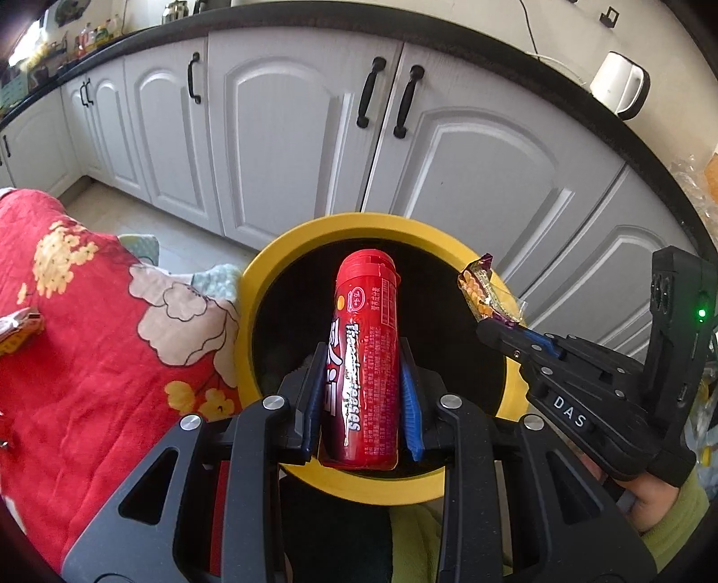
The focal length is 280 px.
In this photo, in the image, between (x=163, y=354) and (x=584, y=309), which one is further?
(x=584, y=309)

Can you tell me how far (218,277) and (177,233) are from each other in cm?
87.3

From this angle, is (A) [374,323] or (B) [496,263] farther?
(B) [496,263]

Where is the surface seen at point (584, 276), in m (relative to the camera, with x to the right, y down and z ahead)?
(0.464, -0.019, 0.429)

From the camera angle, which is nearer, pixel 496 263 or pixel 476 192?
pixel 476 192

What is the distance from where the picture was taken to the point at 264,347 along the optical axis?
21.9cm

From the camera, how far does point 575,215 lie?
1.178 feet

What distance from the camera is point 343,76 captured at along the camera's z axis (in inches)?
13.62

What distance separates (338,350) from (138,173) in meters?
1.076

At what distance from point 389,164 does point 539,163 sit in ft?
0.837

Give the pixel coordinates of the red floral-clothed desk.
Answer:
(103,341)

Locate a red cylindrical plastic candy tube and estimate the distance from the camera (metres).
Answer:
[364,354], 0.096 metres

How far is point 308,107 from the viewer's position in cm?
40.5

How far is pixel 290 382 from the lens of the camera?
9.1cm

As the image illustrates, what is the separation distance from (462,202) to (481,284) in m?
0.298

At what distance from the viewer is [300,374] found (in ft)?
0.313

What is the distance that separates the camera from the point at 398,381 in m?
0.098

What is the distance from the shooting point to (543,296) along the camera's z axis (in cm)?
51.0

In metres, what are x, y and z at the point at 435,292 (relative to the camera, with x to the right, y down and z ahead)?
(0.092, 0.009, 0.323)
